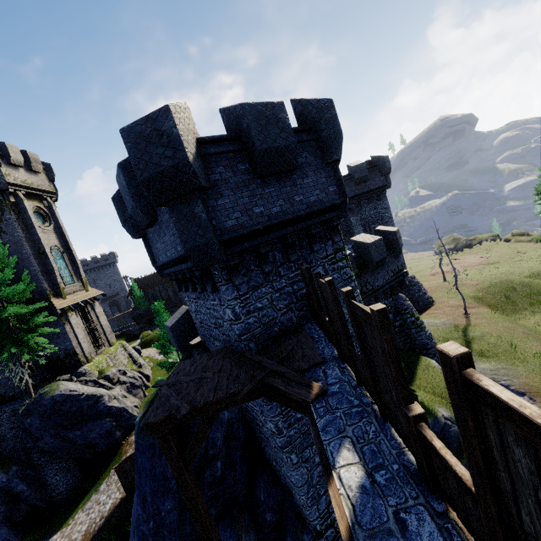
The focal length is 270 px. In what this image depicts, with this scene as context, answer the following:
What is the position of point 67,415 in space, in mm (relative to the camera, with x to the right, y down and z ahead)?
(-14785, 10543, 19672)

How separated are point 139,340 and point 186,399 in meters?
50.9

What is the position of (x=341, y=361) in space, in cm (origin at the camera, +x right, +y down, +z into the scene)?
(153, 197, 587)

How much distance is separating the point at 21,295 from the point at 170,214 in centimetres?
2041

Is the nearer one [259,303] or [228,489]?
[259,303]

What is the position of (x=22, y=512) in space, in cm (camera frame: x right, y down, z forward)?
(-1767, 1725, 1927)

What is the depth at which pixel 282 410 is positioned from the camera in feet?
26.2

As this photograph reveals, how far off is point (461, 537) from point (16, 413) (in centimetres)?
2970

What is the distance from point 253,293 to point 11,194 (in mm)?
27324

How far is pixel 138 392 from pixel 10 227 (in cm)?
1803

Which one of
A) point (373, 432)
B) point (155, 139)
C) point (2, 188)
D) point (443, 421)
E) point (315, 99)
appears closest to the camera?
point (373, 432)

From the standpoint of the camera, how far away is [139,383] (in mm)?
26016

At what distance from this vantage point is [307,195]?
8352mm

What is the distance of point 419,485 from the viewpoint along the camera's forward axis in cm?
295

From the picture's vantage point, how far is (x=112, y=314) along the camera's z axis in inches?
3002

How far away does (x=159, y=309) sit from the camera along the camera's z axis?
19.5 m

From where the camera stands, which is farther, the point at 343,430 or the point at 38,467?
the point at 38,467

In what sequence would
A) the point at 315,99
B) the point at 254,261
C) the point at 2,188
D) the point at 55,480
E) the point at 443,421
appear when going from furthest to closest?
the point at 2,188 → the point at 55,480 → the point at 443,421 → the point at 315,99 → the point at 254,261

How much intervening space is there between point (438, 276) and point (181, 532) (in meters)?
45.5

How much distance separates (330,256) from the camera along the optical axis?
9.34 m

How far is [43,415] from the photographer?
1892 cm

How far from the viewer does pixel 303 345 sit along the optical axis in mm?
7008
